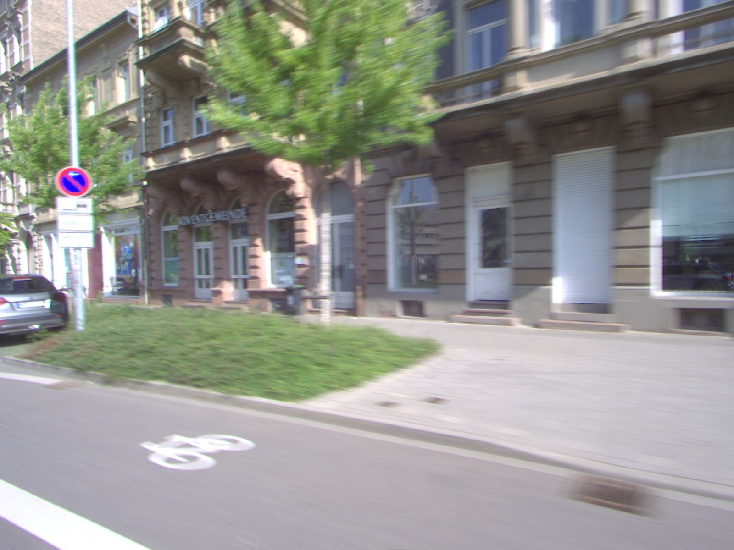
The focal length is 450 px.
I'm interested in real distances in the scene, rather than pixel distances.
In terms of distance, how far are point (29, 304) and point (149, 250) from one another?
31.6 feet

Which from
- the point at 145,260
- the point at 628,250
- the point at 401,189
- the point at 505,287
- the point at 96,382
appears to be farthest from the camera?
the point at 145,260

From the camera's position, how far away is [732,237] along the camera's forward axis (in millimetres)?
8290

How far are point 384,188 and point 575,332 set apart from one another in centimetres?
636

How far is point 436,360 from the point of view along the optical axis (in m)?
7.42

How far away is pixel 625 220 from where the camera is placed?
9129 mm

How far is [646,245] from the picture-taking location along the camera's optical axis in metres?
8.90

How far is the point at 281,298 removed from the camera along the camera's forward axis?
51.9ft

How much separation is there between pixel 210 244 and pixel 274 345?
12705 millimetres

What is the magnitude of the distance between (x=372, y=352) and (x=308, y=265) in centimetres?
806

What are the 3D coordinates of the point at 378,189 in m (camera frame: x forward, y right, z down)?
(12.97, 0.36, -2.35)

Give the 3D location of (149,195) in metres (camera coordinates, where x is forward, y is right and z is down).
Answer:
(20.31, -9.40, -3.30)

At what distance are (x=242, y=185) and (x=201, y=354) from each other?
32.6 ft

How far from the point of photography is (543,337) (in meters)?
9.16

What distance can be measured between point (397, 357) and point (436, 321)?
4733 millimetres

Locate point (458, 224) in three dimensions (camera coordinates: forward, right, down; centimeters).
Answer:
(1152, 239, -125)

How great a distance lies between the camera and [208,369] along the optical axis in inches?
255

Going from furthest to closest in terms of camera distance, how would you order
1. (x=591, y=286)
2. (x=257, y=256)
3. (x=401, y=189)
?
(x=257, y=256), (x=401, y=189), (x=591, y=286)

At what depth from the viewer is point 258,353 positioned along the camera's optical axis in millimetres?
6424

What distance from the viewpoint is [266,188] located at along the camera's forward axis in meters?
15.8

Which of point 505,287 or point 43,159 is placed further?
point 43,159

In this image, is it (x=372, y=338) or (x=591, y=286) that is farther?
(x=591, y=286)

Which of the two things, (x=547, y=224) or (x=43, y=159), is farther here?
(x=43, y=159)
